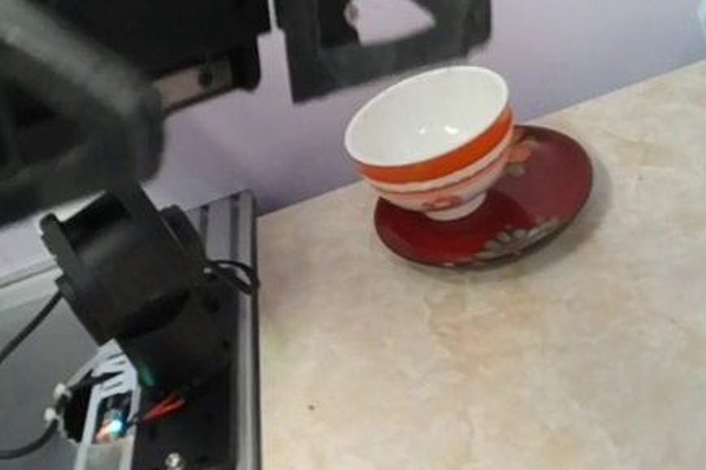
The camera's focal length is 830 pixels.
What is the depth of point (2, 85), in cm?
17.7
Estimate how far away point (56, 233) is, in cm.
47.2
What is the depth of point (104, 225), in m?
0.48
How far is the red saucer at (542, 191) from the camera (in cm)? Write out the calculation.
True span ≈ 15.2 cm
Opposite edges: (399, 254), (586, 155)
Span in the image = √((586 - 399)² + (254 - 155)²) = 212 px
Depth = focal length × true span / span in the image = 830 × 15.2 / 212 = 59.5 cm
